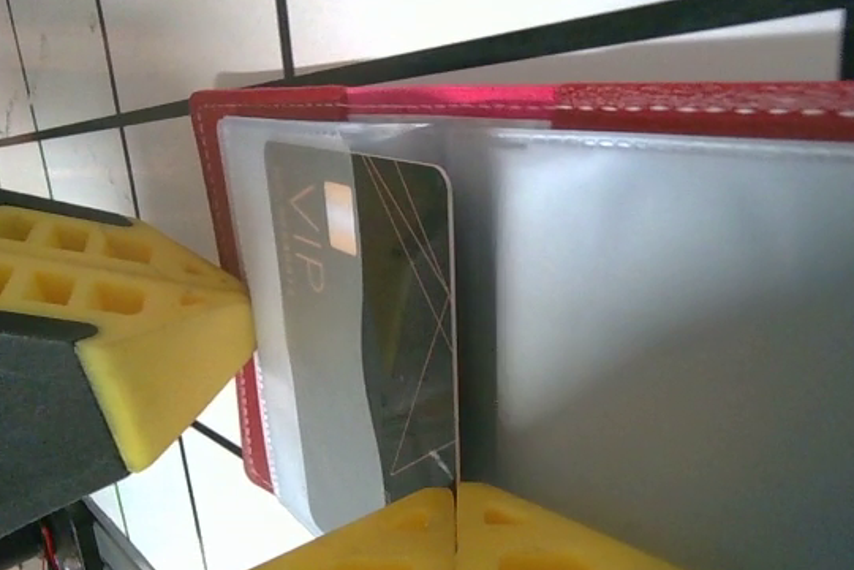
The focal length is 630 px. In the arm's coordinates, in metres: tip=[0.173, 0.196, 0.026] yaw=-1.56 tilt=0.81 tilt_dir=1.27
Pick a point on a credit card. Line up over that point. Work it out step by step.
Credit card: at (411, 333)
Where the gripper would land: (502, 491)
Error right in the picture ≈ -0.013 m
Error up in the picture ≈ 0.026 m
Picture right, in the arm's axes = (cos(yaw), sin(yaw)) = (cos(-1.56), sin(-1.56)) = (0.011, -1.000)
Picture up, in the arm's axes = (-sin(yaw), cos(yaw)) = (1.000, 0.011)
Move = error right * picture right + error up * picture up = -0.013 * (0.011, -1.000) + 0.026 * (1.000, 0.011) = (0.026, 0.013) m
Target = tip + move = (0.173, 0.196) + (0.026, 0.013) = (0.199, 0.209) m
Distance to move = sqrt(0.026^2 + 0.013^2) = 0.029 m
Lined up before moving (within 0.02 m)? 0.029 >= 0.02, so no
